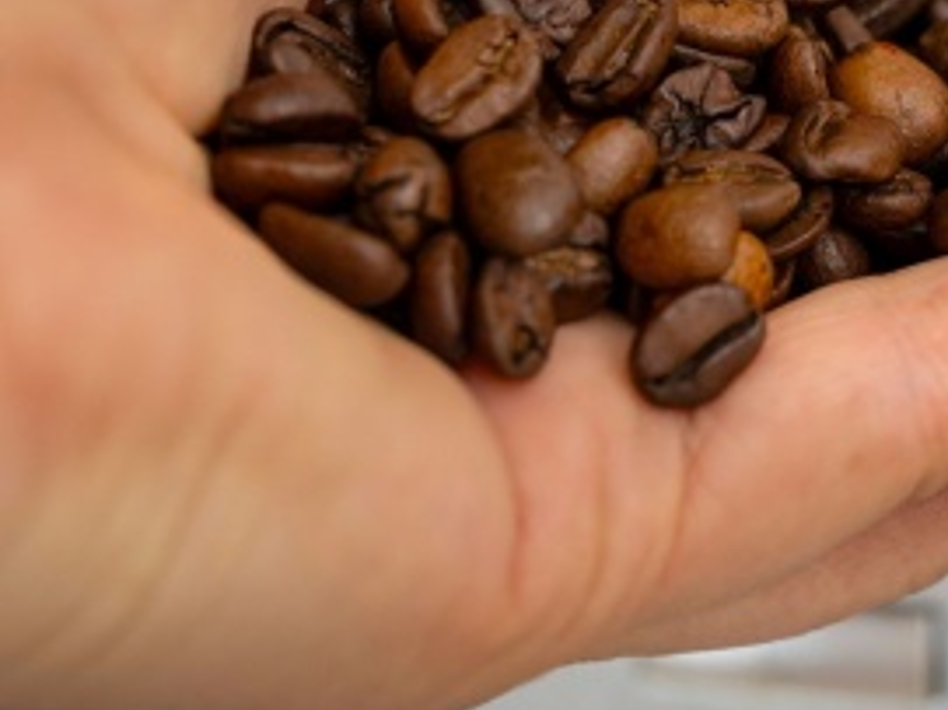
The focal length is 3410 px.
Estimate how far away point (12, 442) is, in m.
0.220
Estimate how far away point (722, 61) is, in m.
0.290
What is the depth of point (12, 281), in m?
0.222
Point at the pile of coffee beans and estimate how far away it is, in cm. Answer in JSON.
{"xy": [683, 92], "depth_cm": 28.6}
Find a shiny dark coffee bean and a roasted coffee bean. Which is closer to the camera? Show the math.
Shiny dark coffee bean: pixel (334, 257), depth ≈ 25.1 cm
Roasted coffee bean: pixel (893, 92), depth ≈ 29.0 cm
Depths: 25.1 < 29.0
Closer to the camera: shiny dark coffee bean
